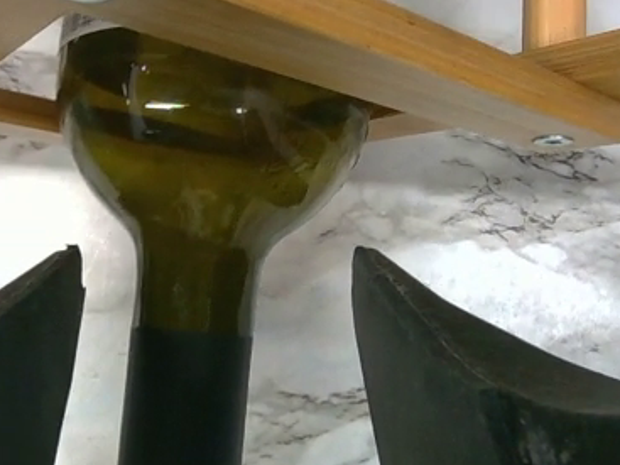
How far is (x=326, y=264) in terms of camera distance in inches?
9.10

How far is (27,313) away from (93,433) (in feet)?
0.447

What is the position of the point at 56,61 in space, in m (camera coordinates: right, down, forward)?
(-0.098, -0.066, 0.245)

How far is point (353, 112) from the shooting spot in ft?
0.482

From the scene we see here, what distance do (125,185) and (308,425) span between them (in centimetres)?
12.1

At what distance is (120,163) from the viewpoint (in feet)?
0.450

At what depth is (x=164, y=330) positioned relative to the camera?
0.142 metres

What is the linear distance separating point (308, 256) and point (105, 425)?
0.304 feet

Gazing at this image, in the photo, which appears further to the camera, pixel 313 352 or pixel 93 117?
pixel 313 352

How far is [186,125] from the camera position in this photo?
131mm

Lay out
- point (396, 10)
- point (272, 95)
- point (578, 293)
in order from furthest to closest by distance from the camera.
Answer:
point (578, 293), point (272, 95), point (396, 10)

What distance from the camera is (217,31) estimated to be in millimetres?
91

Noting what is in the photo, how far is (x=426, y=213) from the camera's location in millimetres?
230

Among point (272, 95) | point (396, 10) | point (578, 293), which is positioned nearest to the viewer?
point (396, 10)

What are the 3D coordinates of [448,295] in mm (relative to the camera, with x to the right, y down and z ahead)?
(45, 20, 228)

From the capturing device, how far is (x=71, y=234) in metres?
0.238

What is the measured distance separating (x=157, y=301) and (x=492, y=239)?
0.127 metres

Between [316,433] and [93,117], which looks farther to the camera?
[316,433]

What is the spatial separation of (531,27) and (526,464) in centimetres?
10.6

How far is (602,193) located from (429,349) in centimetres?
15.9

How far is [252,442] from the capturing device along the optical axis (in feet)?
0.747

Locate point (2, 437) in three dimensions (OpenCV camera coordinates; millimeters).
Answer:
(-47, 31, 99)

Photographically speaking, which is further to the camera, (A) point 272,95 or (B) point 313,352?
(B) point 313,352
